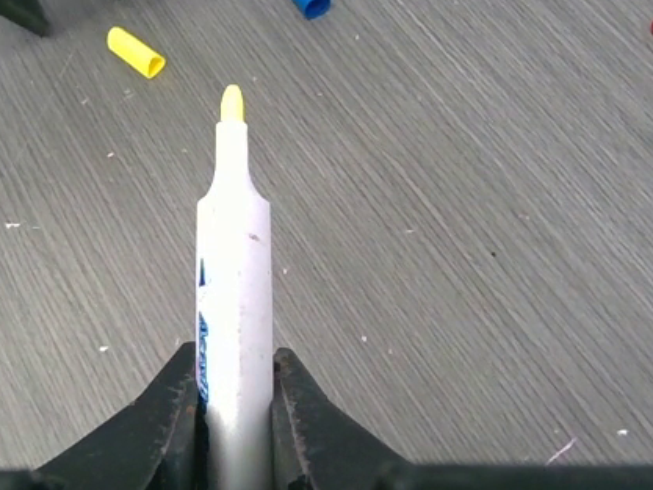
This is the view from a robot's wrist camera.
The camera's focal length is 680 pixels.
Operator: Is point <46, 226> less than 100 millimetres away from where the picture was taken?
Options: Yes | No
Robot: No
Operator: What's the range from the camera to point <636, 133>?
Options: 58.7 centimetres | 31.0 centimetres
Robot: 31.0 centimetres
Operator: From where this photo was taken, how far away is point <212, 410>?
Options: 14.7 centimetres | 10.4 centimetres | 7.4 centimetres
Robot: 10.4 centimetres
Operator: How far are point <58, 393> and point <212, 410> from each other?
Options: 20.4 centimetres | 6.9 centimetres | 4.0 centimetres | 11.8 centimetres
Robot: 20.4 centimetres
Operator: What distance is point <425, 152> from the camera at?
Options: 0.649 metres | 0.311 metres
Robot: 0.311 metres
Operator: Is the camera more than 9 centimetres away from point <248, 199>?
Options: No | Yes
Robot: Yes
